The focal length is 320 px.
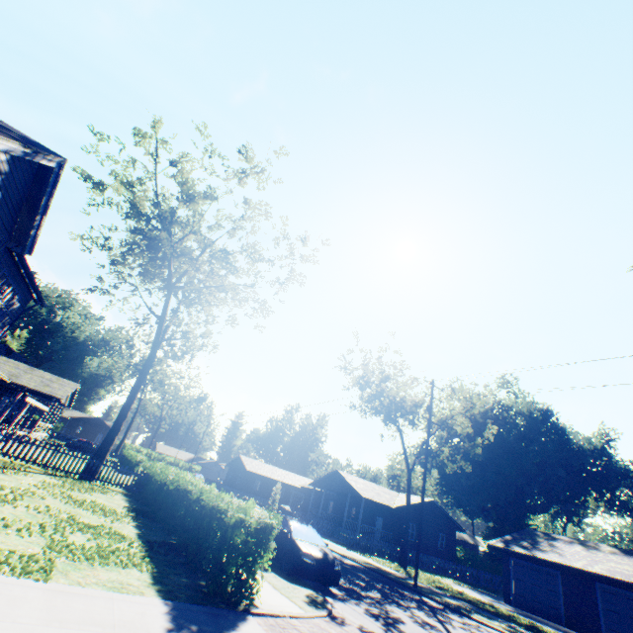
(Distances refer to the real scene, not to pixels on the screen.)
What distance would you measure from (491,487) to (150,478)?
154ft

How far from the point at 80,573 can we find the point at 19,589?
1.53 m

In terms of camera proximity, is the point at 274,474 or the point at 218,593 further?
the point at 274,474

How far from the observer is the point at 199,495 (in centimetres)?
1070

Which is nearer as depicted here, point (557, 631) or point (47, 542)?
point (47, 542)

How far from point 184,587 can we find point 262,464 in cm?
5882

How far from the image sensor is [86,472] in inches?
731

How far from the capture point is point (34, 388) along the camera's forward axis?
29641 millimetres

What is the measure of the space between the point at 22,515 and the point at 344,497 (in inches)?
1633

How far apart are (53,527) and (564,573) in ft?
99.5

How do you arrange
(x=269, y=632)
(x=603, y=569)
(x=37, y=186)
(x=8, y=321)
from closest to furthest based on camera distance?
(x=269, y=632), (x=37, y=186), (x=8, y=321), (x=603, y=569)

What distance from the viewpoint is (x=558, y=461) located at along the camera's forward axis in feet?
155

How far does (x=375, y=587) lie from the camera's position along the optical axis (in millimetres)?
13914

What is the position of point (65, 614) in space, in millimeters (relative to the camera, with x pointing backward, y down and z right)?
(-4617, 4350, -3658)

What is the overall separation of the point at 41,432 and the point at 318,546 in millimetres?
35923

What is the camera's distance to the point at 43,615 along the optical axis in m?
4.43

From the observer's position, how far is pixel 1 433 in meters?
17.2

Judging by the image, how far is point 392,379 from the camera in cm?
3169

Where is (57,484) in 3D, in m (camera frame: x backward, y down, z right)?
(-14.57, 7.72, -11.91)

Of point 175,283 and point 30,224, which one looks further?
point 175,283

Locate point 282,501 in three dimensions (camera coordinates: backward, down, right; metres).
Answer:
(-57.03, 33.42, -6.15)

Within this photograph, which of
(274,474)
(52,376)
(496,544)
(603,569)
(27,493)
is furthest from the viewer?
(274,474)

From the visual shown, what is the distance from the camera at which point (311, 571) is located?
10492mm
